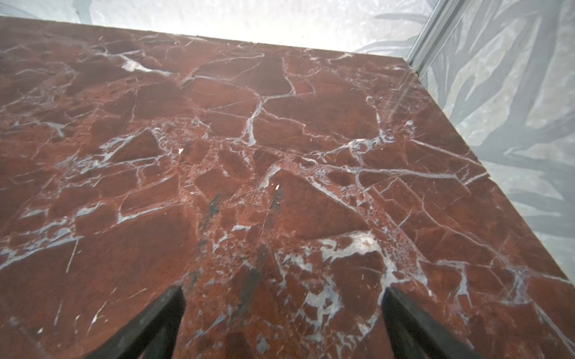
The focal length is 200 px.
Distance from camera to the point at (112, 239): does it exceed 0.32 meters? No
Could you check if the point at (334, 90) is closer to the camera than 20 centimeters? No
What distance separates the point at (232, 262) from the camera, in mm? Around 150 millimeters
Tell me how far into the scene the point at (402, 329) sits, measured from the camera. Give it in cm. Around 7.9 centimeters
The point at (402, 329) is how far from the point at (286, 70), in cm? Around 31.5 centimeters
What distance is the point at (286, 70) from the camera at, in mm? Around 308 millimeters
